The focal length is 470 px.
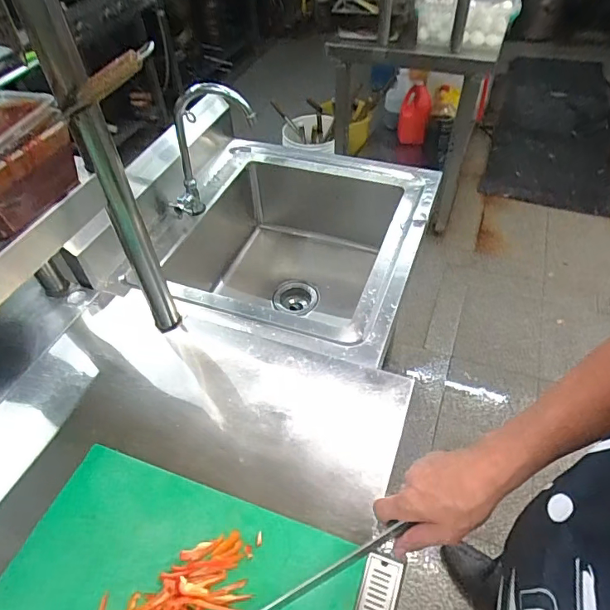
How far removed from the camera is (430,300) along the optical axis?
180.6 centimetres

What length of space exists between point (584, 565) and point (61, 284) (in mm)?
886

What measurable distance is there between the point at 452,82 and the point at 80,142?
2.12 m

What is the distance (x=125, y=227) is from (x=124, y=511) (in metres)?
0.37

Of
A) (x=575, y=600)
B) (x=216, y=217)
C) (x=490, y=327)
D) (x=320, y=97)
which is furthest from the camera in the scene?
(x=320, y=97)

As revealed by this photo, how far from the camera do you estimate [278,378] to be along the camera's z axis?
0.73 m

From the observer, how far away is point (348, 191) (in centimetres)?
115.4

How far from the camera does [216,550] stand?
54.3 centimetres

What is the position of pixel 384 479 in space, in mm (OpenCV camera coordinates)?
(107, 233, 620)

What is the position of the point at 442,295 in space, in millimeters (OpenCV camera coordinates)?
(543, -38, 1831)

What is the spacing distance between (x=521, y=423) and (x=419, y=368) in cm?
114.0

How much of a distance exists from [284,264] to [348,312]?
9.38 inches

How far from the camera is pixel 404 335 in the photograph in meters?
1.67

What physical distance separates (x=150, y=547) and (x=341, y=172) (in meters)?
0.86

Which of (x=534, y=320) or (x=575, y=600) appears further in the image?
(x=534, y=320)

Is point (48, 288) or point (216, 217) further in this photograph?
point (216, 217)

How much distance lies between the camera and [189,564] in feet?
1.75

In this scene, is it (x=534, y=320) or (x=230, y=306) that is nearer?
(x=230, y=306)

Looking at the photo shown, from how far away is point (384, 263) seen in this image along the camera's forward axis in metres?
0.91

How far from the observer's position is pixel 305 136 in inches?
79.64

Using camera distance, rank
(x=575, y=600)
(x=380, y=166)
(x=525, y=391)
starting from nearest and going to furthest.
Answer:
1. (x=575, y=600)
2. (x=380, y=166)
3. (x=525, y=391)

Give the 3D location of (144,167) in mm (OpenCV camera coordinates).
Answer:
(-428, -366, 1242)

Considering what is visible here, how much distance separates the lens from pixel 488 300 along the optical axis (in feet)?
5.88
